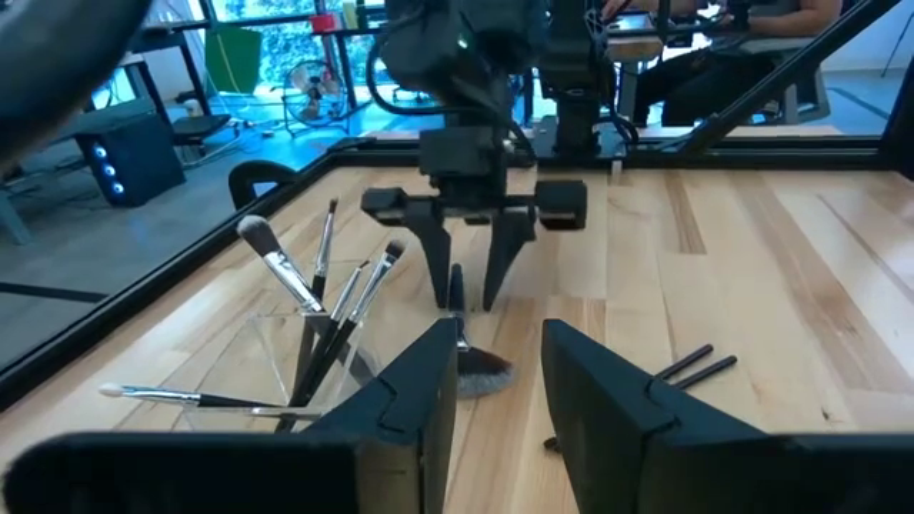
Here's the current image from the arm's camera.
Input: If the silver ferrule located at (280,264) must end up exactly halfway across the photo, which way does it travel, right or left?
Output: right
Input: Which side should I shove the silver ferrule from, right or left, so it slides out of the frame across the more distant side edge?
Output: left
